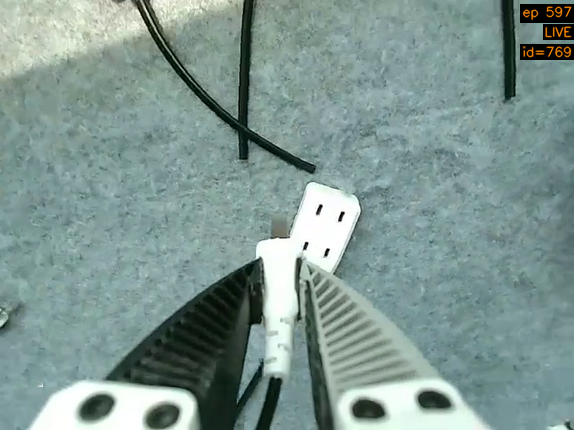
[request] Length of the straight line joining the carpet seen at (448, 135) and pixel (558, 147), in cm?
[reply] Looks like 5.9 centimetres.
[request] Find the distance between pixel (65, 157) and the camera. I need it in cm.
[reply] Maybe 22.3 centimetres.
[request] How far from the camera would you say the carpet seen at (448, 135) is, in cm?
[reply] The camera is 21.5 centimetres from the carpet seen at (448, 135).
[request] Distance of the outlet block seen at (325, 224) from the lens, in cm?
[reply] Approximately 21.0 centimetres.
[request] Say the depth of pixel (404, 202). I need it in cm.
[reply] 22.5 centimetres.
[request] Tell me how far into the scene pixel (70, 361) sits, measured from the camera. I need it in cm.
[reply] It's 25.8 centimetres away.
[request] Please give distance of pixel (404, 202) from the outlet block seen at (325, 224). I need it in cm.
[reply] About 5.0 centimetres, straight-line.
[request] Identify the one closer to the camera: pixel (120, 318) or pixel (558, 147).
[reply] Pixel (558, 147), by the look of it.
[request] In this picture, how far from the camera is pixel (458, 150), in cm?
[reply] Roughly 21.7 centimetres from the viewpoint.
